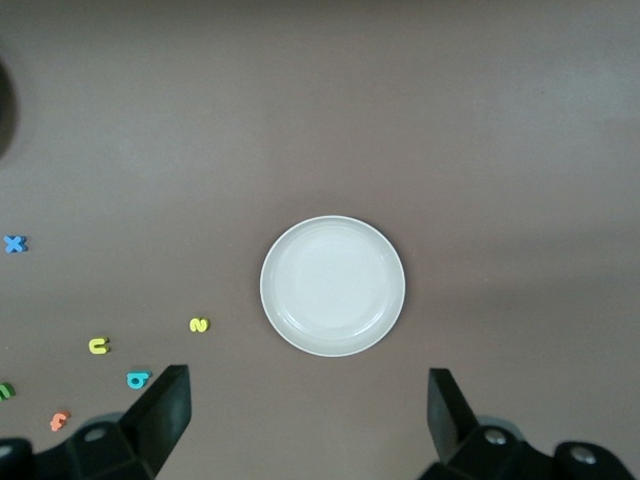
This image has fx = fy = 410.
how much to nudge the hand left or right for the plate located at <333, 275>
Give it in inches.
0.2 right
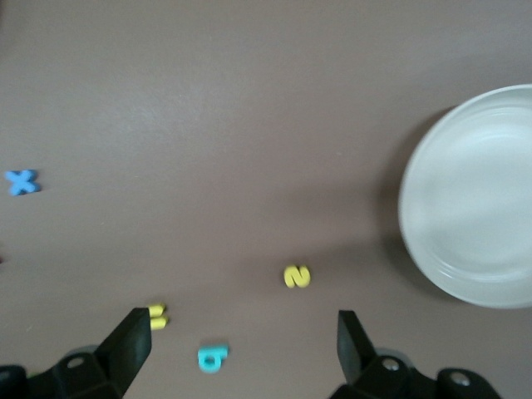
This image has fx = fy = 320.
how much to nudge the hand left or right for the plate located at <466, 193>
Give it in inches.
7.9 right
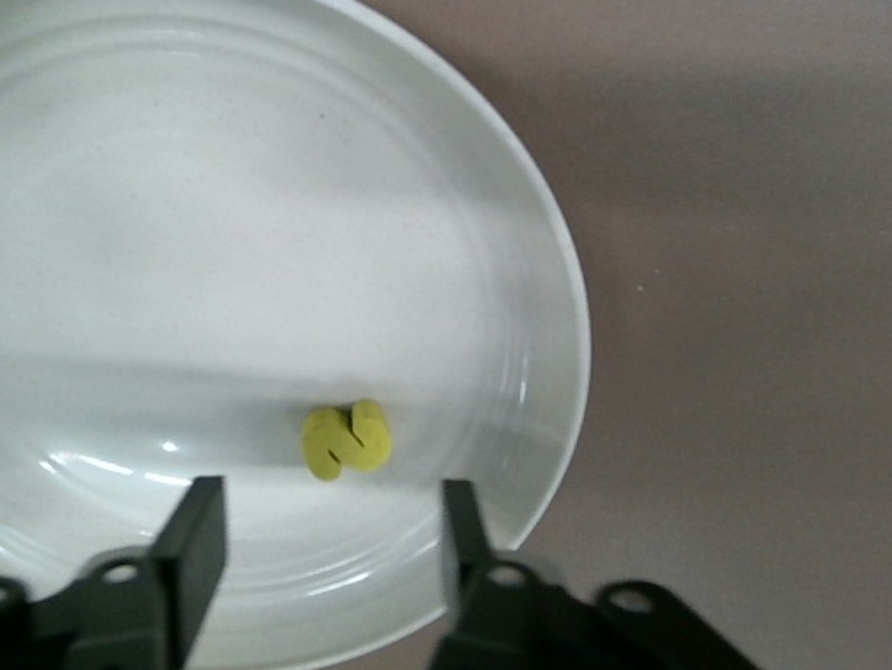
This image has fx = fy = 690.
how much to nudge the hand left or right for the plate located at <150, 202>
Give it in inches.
1.8 left
